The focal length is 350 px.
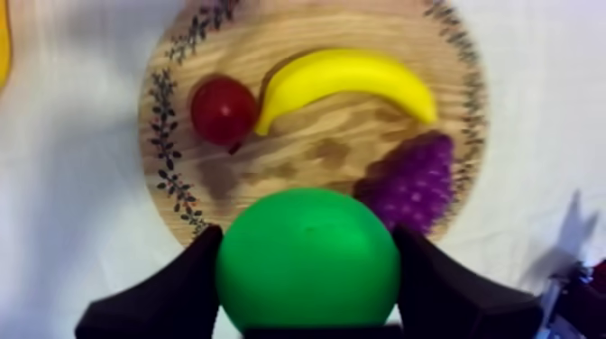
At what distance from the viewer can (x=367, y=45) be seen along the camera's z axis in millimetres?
295

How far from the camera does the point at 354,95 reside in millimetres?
305

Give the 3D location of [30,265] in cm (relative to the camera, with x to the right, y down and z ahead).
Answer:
(-30.6, 10.5, 29.2)

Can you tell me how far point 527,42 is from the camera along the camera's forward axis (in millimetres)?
327

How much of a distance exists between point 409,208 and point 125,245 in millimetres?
275

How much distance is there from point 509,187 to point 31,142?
0.527 metres

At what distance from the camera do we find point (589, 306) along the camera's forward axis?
1.152ft

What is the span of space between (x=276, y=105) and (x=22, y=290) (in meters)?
0.365

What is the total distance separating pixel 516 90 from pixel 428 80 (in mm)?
125

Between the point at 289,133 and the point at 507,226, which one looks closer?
the point at 289,133

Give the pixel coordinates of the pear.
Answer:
(307,276)

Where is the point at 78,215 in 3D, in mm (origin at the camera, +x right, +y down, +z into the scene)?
(-224, 44, 294)

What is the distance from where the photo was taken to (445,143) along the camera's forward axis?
1.033 feet

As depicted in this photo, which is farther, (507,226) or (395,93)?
(507,226)

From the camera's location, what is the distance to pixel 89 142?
11.01 inches

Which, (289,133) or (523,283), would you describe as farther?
(523,283)

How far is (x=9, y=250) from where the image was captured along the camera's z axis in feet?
0.928

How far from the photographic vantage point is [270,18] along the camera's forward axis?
270mm
